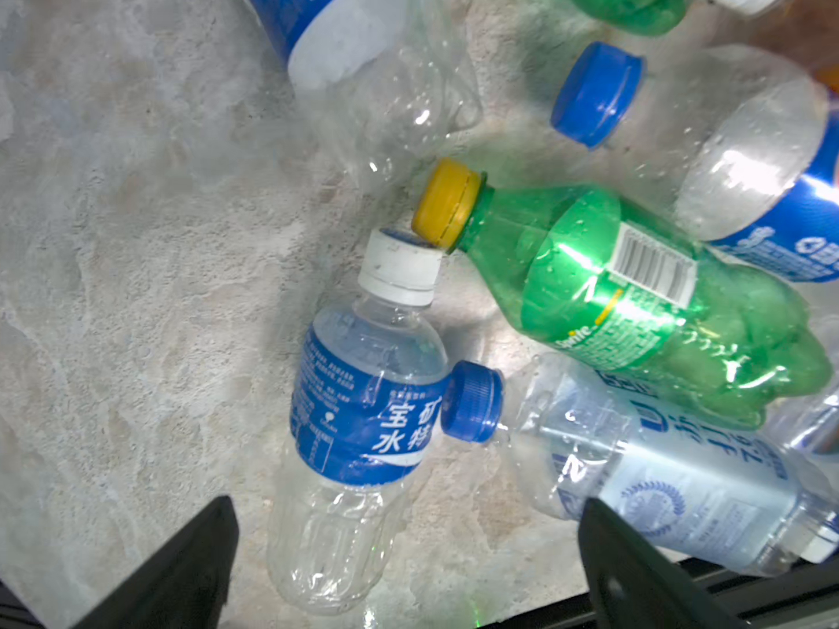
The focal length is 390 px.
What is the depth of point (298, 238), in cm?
18.8
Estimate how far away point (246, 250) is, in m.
0.19
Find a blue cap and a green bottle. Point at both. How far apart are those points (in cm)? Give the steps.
Blue cap: at (605, 77), depth: about 13.3 cm
Green bottle: at (605, 285), depth: about 12.9 cm
Offset across the image: about 6.6 cm
Depth offset = 13.3 - 12.9 = 0.4 cm
Distance = sqrt(offset across the image^2 + depth offset^2) = sqrt(6.6^2 + 0.4^2) = 6.6 cm
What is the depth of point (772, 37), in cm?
13.8
